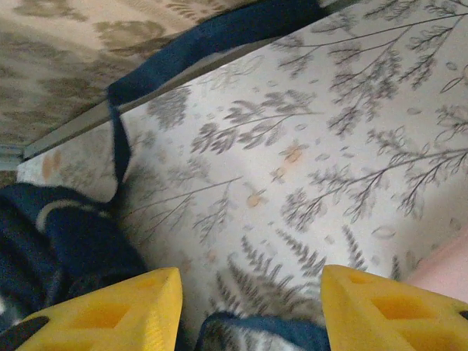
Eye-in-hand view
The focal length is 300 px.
Query: If you pan a magnifier upward starting at the photo's bottom edge, which of the smooth pink pouch seen at (x=455, y=273) or the limp blue strap seen at (x=206, y=33) does it pass over first?
A. the smooth pink pouch
B. the limp blue strap
Result: A. the smooth pink pouch
Query: Would a line sliding down from the top of the photo reach the smooth pink pouch seen at (x=455, y=273) before the limp blue strap seen at (x=206, y=33)?
A. yes
B. no
Result: B. no
Query: If I exchange the positions of the smooth pink pouch seen at (x=455, y=273) and the limp blue strap seen at (x=206, y=33), which way does the limp blue strap seen at (x=206, y=33) travel in this photo, left or right?
A. left
B. right
Result: B. right
Query: A rope from the camera is just long enough to reach the limp blue strap seen at (x=206, y=33). Would it reach the smooth pink pouch seen at (x=455, y=273) too?
A. yes
B. no
Result: A. yes
Query: If the camera were rotated 180 degrees about its viewing axis, would the smooth pink pouch seen at (x=455, y=273) appear to the left of the gripper?
A. yes
B. no
Result: A. yes
Query: If they were matching objects, which would take up more pixels in this wrist-camera shot, the smooth pink pouch seen at (x=455, y=273) or the limp blue strap seen at (x=206, y=33)?
A. the limp blue strap
B. the smooth pink pouch
Result: B. the smooth pink pouch
